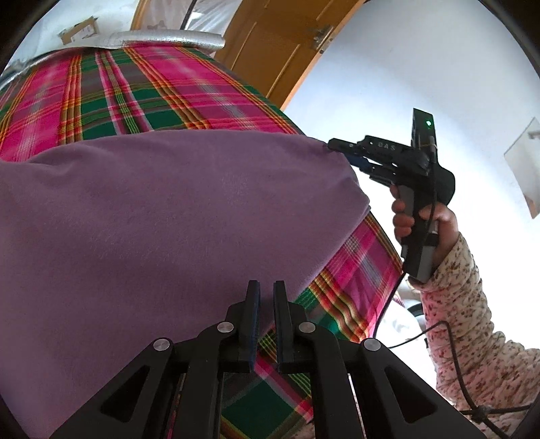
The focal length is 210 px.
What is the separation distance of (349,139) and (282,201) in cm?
115.2

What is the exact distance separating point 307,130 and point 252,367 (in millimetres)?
1421

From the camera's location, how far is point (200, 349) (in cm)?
6.3

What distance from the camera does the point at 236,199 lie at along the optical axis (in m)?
0.16

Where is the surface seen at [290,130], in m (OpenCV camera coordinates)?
(0.034, -0.158, 0.293)

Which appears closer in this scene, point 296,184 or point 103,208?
point 103,208

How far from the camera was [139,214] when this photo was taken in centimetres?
11.9

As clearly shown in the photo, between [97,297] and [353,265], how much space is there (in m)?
0.22

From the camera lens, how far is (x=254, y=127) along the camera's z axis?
249mm

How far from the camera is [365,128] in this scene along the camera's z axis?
3.271 feet

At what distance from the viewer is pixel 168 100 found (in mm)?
206

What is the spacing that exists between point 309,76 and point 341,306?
54.72 inches

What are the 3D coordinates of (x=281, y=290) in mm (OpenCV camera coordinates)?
(7, 31, 109)

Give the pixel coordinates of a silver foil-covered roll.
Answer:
[169,37]

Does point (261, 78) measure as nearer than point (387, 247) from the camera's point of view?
No

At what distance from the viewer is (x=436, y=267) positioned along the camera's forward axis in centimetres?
19.3

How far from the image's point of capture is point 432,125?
0.18m

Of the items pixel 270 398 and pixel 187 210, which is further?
pixel 187 210
